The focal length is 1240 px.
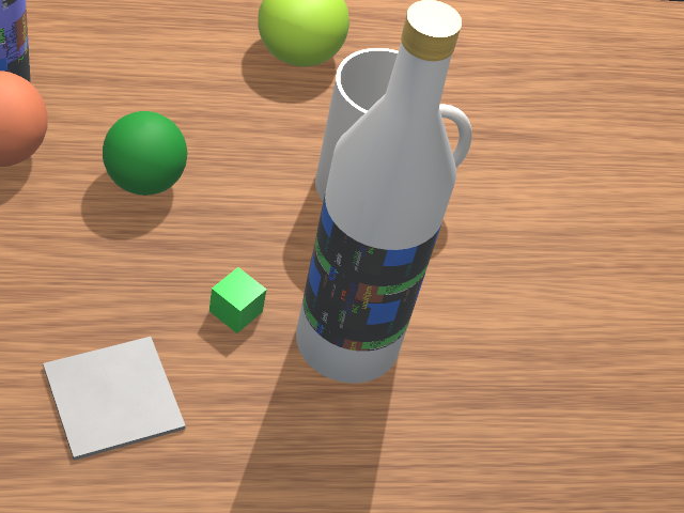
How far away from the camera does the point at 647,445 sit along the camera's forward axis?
0.878m

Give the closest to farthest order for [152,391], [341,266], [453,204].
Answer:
[341,266] < [152,391] < [453,204]

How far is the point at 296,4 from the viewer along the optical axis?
1.016 meters

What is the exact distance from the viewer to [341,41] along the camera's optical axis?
1.041 meters

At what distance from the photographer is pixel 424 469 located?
83.9 cm

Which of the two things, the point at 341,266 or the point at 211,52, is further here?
the point at 211,52

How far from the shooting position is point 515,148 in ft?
3.432

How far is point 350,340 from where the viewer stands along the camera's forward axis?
32.82 inches

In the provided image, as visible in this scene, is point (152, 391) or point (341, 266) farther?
point (152, 391)

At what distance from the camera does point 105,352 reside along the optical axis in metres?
0.854

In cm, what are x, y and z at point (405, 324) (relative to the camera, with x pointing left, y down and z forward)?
(-4.3, 4.6, 84.7)

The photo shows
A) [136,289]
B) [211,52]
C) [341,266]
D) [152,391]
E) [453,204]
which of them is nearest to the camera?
[341,266]

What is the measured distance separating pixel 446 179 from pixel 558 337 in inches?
9.38

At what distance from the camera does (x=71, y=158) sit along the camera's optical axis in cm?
96.5

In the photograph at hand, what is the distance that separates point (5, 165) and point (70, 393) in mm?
200

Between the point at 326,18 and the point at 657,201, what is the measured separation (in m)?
0.313

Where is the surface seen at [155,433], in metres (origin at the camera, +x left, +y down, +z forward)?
(0.123, 0.117, 0.820)

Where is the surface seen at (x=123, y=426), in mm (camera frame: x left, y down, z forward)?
(144, 113, 819)

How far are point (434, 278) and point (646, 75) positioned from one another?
332 mm

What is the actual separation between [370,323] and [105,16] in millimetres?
421

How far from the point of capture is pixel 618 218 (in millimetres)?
1013

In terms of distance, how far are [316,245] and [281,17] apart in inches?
11.26

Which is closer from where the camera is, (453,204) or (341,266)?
(341,266)
